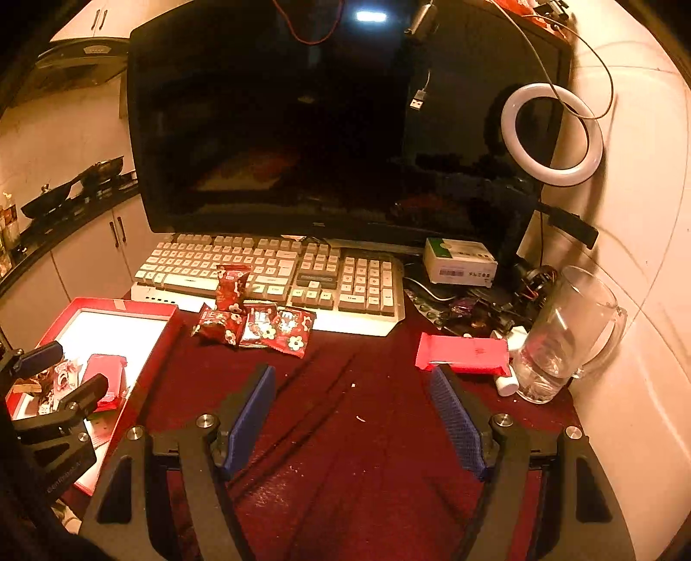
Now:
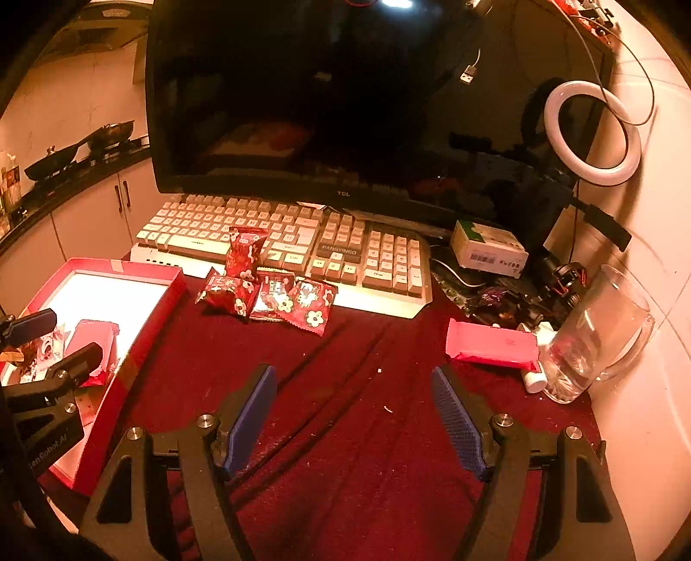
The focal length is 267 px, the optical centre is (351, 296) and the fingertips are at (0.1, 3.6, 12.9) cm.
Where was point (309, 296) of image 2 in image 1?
[289, 323]
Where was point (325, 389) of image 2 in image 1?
[305, 403]
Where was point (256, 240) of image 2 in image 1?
[241, 276]
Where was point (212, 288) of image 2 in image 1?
[205, 321]
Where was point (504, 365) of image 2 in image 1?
[475, 372]
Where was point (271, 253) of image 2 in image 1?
[256, 287]
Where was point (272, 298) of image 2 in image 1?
[258, 328]
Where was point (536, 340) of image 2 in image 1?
[507, 345]
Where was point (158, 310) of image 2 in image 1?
[159, 344]
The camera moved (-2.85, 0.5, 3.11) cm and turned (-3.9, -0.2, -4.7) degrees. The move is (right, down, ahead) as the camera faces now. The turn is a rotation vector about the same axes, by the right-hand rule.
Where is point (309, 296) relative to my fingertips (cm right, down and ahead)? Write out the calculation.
Same point in image 1: (289, 323)
Lens distortion: small
Without the rotation = (289, 323) rotated by (3.9, 0.2, 4.7) degrees = (289, 300)
Disparity in x = 289 - 309 = -20 px
Pixels from centre = 289 - 351 = -62 px
Depth = (focal length × move right - pixels from centre × move ahead) / disparity = (267 × (-2.85) - (-62) × 3.11) / (-20) = (-760.95 - (-192.82)) / (-20) = -568.13 / (-20) = 28.4 cm
Right of the camera = (x - centre x) × depth / focal length = (309 - 351) × 28.4 / 267 = -4.5 cm
Down from the camera = (y - centre y) × depth / focal length = (296 - 296) × 28.4 / 267 = 0.0 cm
Offset = (right, down, depth) - fingertips = (-4.5, 0.0, 28.4) - (0.1, 3.6, 12.9) = (-4.6, -3.6, 15.5) cm
Between the fingers? no
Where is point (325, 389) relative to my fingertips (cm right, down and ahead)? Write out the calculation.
Same point in image 1: (305, 403)
Lens distortion: too large to triangulate
Depth ≈ 21.4 cm
Right of the camera ≈ -2.2 cm
Down from the camera ≈ 7.8 cm
Offset = (right, down, depth) - fingertips = (-2.2, 7.8, 21.4) - (0.1, 3.6, 12.9) = (-2.3, 4.2, 8.5) cm
Between the fingers? no
